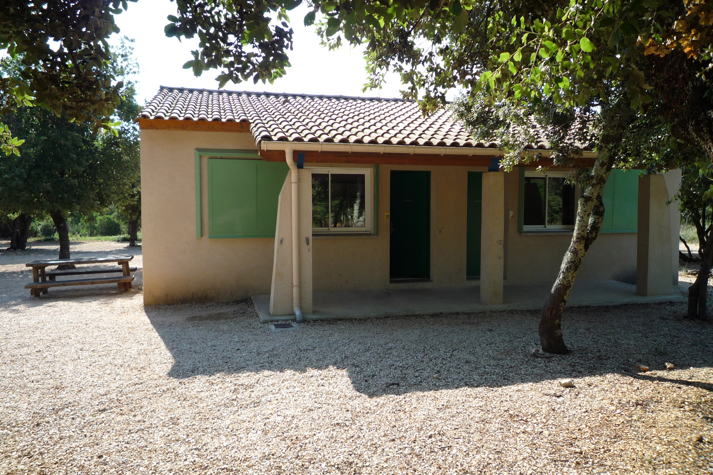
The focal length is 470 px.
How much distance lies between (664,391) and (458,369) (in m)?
1.74

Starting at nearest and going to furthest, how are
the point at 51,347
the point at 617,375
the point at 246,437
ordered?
the point at 246,437, the point at 617,375, the point at 51,347

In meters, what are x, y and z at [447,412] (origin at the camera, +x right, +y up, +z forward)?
(0.71, -1.36, 3.64)

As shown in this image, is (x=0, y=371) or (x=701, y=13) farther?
(x=0, y=371)

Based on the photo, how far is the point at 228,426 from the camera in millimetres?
3428

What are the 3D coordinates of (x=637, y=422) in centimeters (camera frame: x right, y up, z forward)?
(205, -135, 341)

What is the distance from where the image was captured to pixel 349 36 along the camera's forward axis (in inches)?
107

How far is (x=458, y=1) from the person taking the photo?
107 inches

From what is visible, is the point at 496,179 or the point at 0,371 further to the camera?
the point at 496,179

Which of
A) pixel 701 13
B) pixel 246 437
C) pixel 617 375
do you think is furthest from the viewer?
pixel 617 375

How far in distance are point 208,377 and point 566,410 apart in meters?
3.17

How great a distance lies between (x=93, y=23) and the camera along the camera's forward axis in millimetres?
2969

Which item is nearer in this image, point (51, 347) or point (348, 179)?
point (51, 347)

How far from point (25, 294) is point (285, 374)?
7.70m

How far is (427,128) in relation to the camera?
787 cm

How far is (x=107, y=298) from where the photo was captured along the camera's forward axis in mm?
8844

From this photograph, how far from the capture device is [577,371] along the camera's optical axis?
4.55 metres

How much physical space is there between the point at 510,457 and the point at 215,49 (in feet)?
11.3

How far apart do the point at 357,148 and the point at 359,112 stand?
3312 mm

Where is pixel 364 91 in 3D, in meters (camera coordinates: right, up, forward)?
(0.10, 1.79, 5.73)

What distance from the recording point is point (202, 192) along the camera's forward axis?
7.79 meters

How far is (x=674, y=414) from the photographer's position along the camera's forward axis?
11.6ft

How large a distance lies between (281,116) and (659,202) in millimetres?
6552
